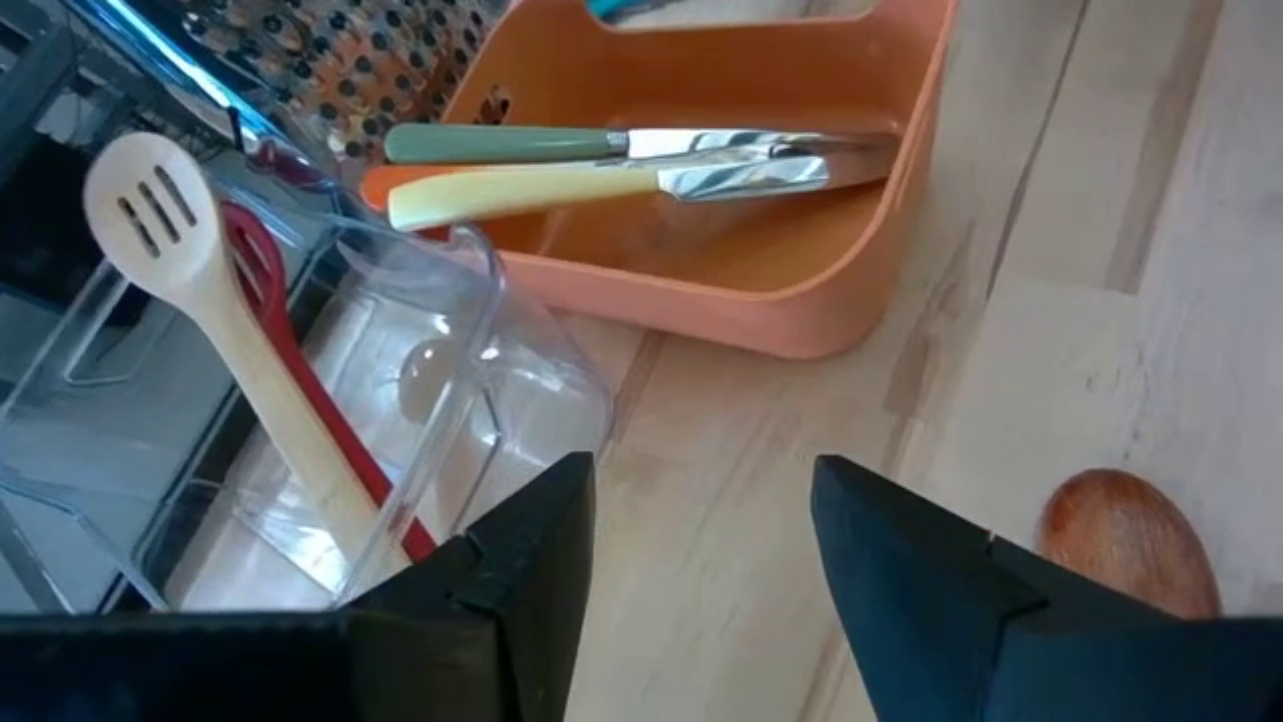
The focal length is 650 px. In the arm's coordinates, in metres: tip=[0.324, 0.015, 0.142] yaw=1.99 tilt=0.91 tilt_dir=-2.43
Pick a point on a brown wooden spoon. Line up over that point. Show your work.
Brown wooden spoon: pixel (1129, 538)
Spot straight below the gripper: (820, 606)
Error right in the image: about 0.092 m
Error up in the image: about 0.010 m
Image right, in the arm's axes = (cos(yaw), sin(yaw)) = (cos(1.99), sin(1.99)) = (-0.407, 0.913)
Image up, in the arm's axes = (-sin(yaw), cos(yaw)) = (-0.913, -0.407)
Move = error right * image right + error up * image up = 0.092 * (-0.407, 0.913) + 0.010 * (-0.913, -0.407) = (-0.047, 0.080) m
Target = tip + move = (0.324, 0.015) + (-0.047, 0.080) = (0.277, 0.095) m
Distance to move = sqrt((-0.047)^2 + 0.080^2) = 0.093 m
Lined up already (within 0.02 m)? 0.093 >= 0.02, so no
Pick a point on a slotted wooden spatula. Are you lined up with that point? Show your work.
Slotted wooden spatula: pixel (183, 261)
Spot straight below the gripper: (820, 606)
Error right in the image: about -0.261 m
Error up in the image: about 0.152 m
Image right, in the arm's axes = (cos(yaw), sin(yaw)) = (cos(1.99), sin(1.99)) = (-0.407, 0.913)
Image up, in the arm's axes = (-sin(yaw), cos(yaw)) = (-0.913, -0.407)
Move = error right * image right + error up * image up = -0.261 * (-0.407, 0.913) + 0.152 * (-0.913, -0.407) = (-0.033, -0.300) m
Target = tip + move = (0.324, 0.015) + (-0.033, -0.300) = (0.291, -0.285) m
Distance to move = sqrt((-0.033)^2 + (-0.300)^2) = 0.302 m
Lined up (within 0.02 m)? 0.302 >= 0.02, so no
